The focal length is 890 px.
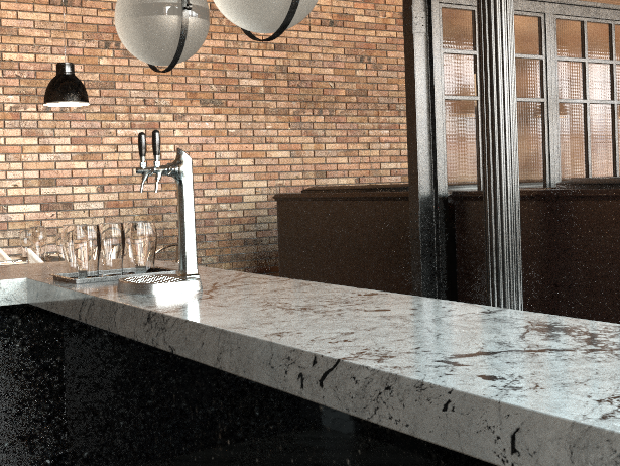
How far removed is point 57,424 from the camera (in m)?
3.83

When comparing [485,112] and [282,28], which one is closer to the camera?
[282,28]

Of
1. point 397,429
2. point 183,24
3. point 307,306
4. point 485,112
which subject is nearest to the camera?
point 397,429

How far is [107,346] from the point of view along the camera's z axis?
337 cm

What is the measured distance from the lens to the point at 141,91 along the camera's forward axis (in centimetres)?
819

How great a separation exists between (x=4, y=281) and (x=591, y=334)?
2.39 meters

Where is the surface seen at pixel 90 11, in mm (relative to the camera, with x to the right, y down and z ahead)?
(-1974, -1986, 7901)

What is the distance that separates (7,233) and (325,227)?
2.77 meters

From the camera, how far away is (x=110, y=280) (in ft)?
10.8

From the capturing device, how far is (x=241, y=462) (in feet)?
8.26

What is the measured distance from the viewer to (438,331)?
2.01 metres

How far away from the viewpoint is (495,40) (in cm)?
490

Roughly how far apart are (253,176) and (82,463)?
540 cm

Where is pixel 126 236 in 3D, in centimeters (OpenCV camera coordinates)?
(-73, 1, 354)

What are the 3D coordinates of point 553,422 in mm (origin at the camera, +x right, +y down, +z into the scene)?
(344, 266, 1286)

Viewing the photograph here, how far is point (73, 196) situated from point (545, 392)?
6.94 metres

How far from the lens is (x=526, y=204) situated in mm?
5189

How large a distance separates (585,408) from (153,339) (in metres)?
1.43

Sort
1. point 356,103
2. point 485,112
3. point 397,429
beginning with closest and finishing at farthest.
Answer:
point 397,429, point 485,112, point 356,103

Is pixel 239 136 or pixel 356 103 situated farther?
pixel 356 103

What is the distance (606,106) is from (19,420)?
4.84 meters

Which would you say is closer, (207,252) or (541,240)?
(541,240)

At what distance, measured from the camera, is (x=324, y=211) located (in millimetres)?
6950
